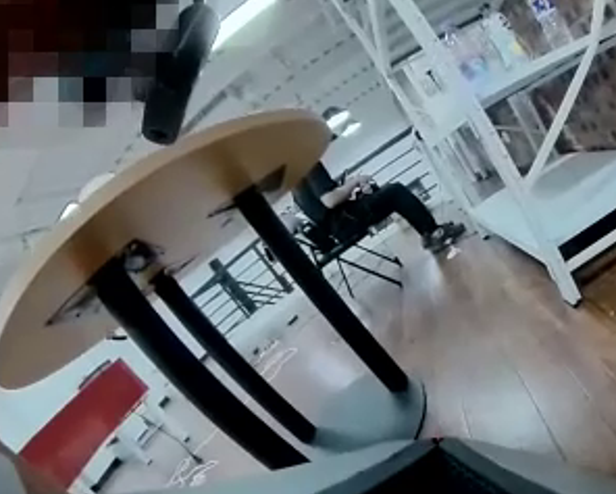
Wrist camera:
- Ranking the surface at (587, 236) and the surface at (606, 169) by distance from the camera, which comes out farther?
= surface at (606, 169)
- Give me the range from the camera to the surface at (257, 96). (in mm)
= 4458
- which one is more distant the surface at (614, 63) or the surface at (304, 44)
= surface at (304, 44)
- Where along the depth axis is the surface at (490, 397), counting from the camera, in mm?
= 587
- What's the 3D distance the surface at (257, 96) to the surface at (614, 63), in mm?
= 4413
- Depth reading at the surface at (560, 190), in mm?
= 832
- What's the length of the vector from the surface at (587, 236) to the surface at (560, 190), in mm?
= 324
